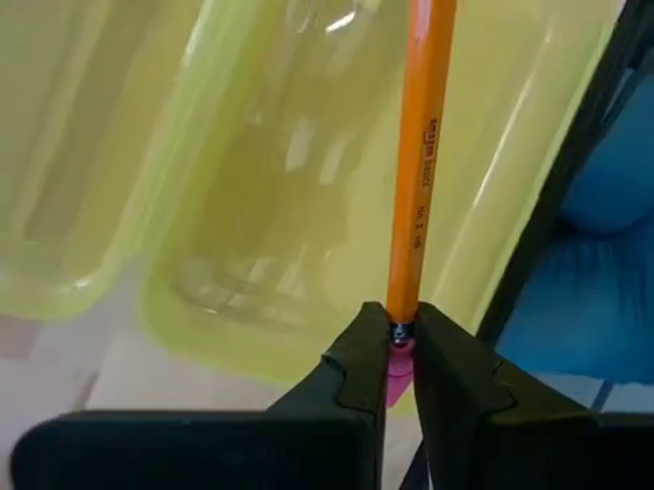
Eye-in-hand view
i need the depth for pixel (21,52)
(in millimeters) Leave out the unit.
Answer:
171
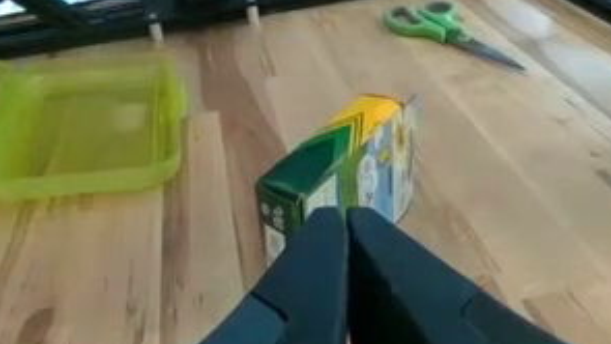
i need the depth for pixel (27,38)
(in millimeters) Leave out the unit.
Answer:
726
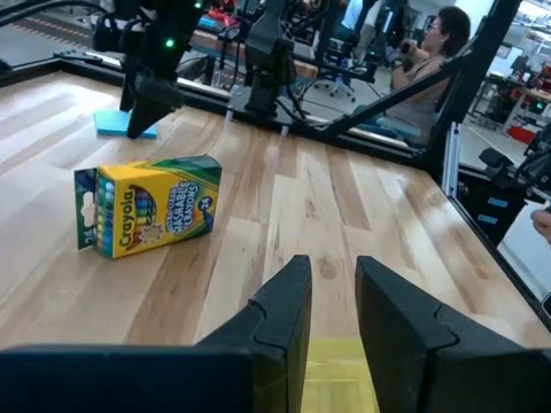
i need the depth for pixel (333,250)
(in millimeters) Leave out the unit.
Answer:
414
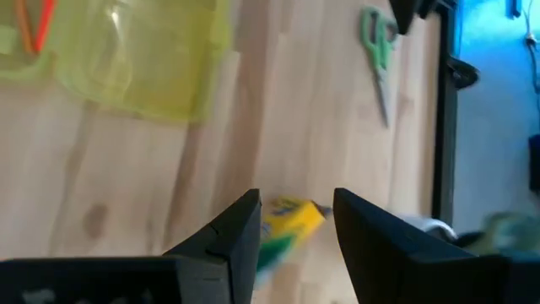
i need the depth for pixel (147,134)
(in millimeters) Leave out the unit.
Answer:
288
